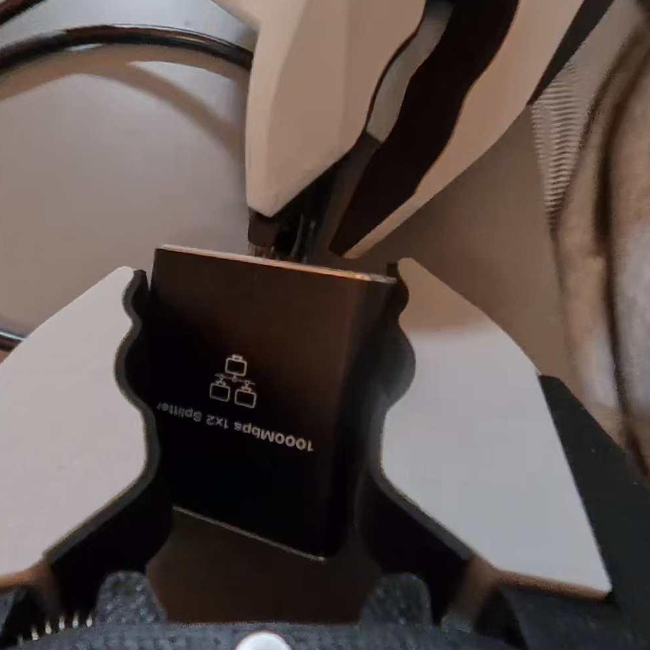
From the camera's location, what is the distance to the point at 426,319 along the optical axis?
0.106m

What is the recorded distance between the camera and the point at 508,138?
202mm

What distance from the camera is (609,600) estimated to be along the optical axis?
6.4cm

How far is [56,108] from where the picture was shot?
0.546ft

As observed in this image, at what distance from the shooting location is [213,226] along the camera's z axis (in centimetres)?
16.7

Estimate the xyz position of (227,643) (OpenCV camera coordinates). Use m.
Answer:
(-0.010, 0.031, 0.052)

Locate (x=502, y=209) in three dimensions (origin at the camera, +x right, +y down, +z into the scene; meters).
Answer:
(0.061, -0.041, 0.193)

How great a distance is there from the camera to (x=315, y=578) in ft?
0.481

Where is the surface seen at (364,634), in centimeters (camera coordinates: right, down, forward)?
(0.3, 3.0, 5.4)

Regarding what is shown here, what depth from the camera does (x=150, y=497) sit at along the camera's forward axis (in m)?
0.071

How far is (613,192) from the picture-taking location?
0.245 meters

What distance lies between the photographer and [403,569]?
75 millimetres
